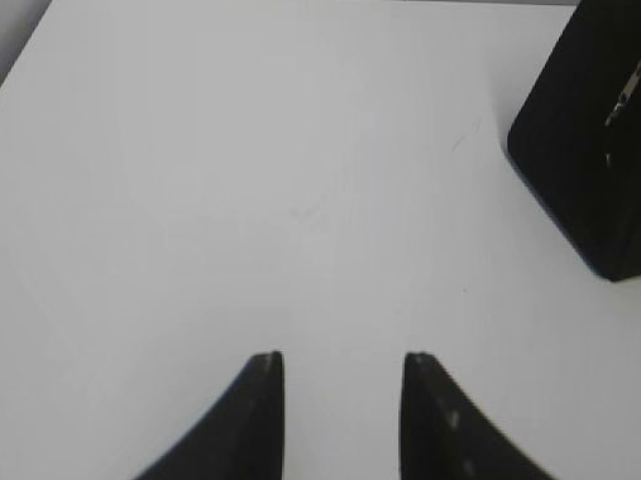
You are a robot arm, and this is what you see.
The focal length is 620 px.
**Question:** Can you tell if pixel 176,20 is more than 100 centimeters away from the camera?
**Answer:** No

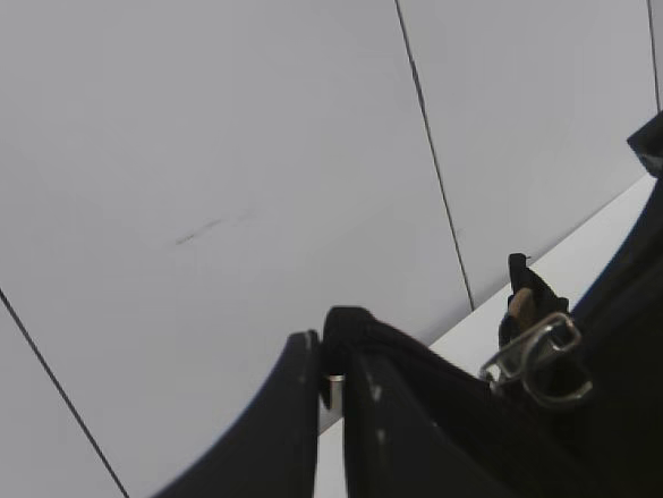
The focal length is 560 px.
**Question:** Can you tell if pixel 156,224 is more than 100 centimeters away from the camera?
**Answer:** No

